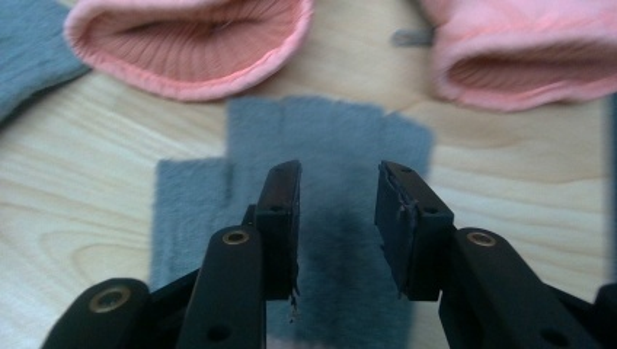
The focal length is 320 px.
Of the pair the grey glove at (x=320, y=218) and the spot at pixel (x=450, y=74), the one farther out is the spot at pixel (x=450, y=74).
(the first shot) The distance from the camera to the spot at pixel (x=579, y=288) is 126mm.
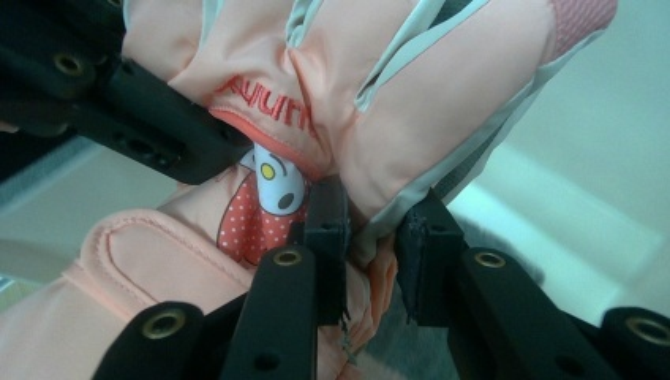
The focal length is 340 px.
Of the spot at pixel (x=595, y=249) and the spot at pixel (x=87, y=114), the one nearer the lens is the spot at pixel (x=87, y=114).
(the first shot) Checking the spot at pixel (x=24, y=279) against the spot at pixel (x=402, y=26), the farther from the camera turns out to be the spot at pixel (x=402, y=26).
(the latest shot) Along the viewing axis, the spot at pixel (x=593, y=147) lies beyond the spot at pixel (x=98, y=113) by 139mm.
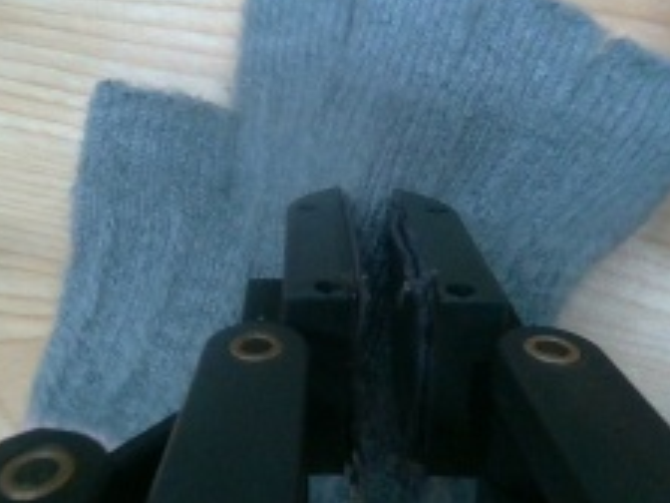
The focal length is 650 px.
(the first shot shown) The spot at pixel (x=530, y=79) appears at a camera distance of 147mm.
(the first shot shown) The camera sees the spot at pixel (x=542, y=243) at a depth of 133mm.
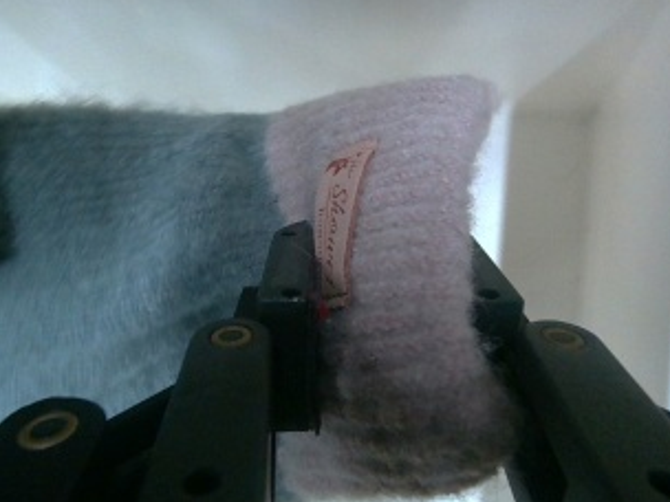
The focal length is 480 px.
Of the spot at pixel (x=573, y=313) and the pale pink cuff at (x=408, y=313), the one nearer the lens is the pale pink cuff at (x=408, y=313).
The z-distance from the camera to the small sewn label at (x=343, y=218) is 84mm.
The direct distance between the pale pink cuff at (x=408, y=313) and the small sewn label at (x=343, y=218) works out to 21mm.
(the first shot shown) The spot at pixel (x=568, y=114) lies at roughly 162mm from the camera.
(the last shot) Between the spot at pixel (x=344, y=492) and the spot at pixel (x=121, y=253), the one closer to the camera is the spot at pixel (x=344, y=492).
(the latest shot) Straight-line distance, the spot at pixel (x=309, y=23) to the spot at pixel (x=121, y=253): 145mm.
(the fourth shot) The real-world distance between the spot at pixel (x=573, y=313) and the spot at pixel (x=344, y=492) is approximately 129mm.
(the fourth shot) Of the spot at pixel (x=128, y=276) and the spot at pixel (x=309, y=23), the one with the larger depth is the spot at pixel (x=309, y=23).
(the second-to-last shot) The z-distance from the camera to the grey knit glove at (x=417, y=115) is 105mm.
